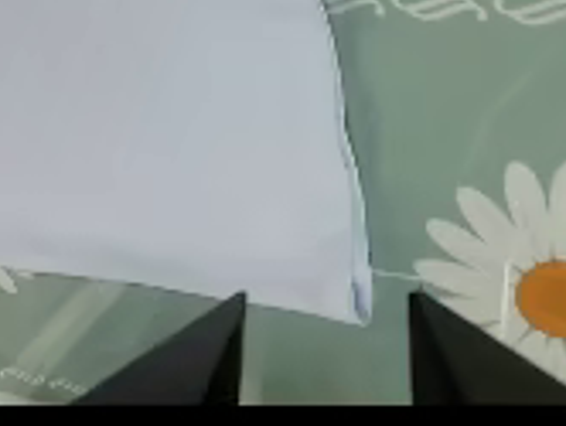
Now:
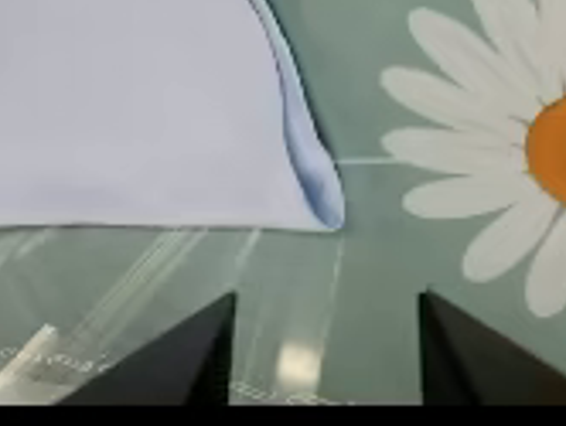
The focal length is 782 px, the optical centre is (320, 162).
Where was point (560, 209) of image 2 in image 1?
[530, 329]
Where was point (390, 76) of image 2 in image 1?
[433, 224]
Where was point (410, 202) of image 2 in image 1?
hidden
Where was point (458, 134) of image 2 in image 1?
[472, 270]
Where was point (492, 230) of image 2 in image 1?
hidden
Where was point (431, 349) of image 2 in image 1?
on the gripper
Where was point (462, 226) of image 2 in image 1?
hidden
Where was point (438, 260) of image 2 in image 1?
hidden
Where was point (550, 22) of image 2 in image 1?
[554, 214]
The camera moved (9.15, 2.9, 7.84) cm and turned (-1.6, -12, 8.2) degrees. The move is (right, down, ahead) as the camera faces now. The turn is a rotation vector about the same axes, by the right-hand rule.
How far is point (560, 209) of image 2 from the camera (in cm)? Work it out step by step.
Match in image 1: (530, 329)
Lens distortion: small
With the camera's turn undone = (530, 329) rotated by (1.6, 12, -8.2) degrees = (740, 273)
Disparity in x = 740 - 560 = 180 px
Pixels from centre = 740 - 320 = 420 px
Depth = (focal length * move right - pixels from centre * move ahead) / disparity = (782 * 9.15 - 420 * 7.84) / 180 = (7155.3 - 3292.8) / 180 = 3862.5 / 180 = 21.5 cm
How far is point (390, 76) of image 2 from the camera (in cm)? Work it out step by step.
Match in image 1: (433, 224)
Lens distortion: small
With the camera's turn undone = (433, 224) rotated by (1.6, 12, -8.2) degrees = (614, 175)
Disparity in x = 614 - 390 = 224 px
Pixels from centre = 614 - 320 = 294 px
Depth = (focal length * move right - pixels from centre * move ahead) / disparity = (782 * 9.15 - 294 * 7.84) / 224 = (7155.3 - 2304.96) / 224 = 4850.34 / 224 = 21.7 cm
